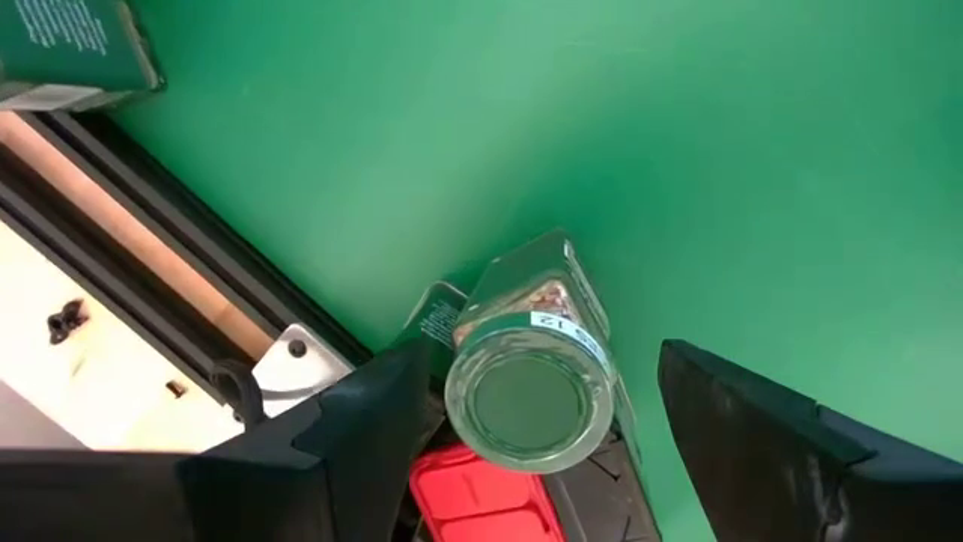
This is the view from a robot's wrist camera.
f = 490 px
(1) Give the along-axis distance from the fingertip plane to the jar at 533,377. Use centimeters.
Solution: The jar at 533,377 is 0.8 cm ahead.
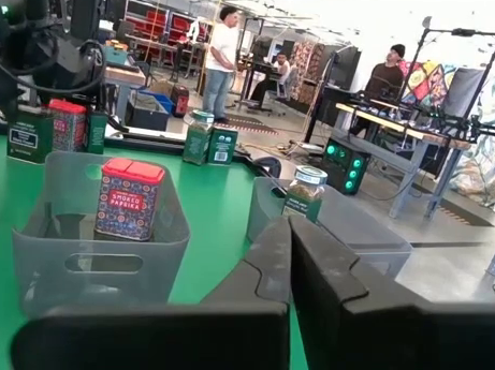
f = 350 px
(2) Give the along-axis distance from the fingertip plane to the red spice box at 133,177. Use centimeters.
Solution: The red spice box at 133,177 is 22.0 cm ahead.
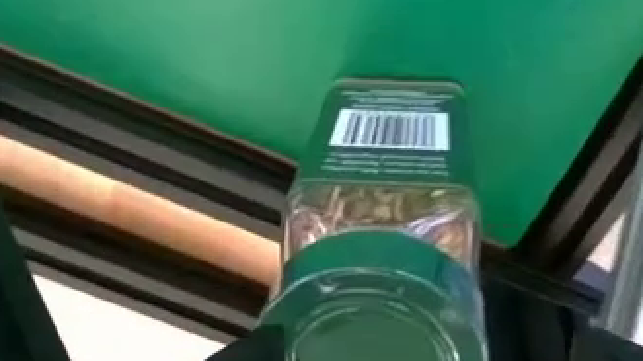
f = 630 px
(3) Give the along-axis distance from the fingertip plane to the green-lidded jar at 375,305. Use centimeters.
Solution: The green-lidded jar at 375,305 is 0.6 cm ahead.
